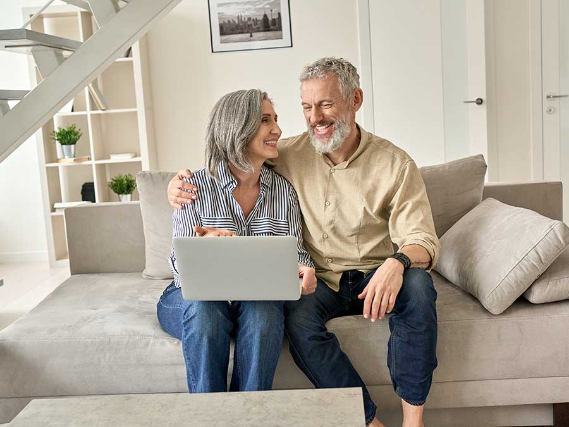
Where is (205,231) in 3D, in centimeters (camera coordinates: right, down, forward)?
(-23, 5, 209)

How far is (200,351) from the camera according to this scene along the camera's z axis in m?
1.94

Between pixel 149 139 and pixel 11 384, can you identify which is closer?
pixel 11 384

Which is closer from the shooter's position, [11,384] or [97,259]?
[11,384]

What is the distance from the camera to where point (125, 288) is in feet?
8.48

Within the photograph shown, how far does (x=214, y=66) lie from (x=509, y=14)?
6.94 feet

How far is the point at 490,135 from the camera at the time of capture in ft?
16.9

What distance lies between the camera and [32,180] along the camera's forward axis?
539 cm

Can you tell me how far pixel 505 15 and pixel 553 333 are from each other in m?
3.52

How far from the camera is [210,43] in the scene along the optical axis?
524cm

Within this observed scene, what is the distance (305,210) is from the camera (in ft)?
7.39

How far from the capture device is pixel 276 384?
209 centimetres

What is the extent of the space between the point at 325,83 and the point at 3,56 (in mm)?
3822

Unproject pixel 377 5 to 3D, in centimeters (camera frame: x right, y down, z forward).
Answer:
(65, -146, 505)

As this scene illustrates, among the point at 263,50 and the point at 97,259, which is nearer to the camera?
the point at 97,259

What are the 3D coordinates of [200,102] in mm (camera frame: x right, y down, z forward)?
(-615, -813, 5320)

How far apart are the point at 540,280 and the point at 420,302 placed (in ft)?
1.31

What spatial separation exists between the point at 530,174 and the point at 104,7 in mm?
3392

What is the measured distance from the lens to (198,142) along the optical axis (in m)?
5.37

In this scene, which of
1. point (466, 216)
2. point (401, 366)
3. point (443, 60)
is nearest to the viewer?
point (401, 366)

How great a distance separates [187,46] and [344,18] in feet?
3.78

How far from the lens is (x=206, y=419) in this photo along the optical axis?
1.47 meters

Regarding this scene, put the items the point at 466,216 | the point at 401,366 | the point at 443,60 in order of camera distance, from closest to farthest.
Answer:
1. the point at 401,366
2. the point at 466,216
3. the point at 443,60
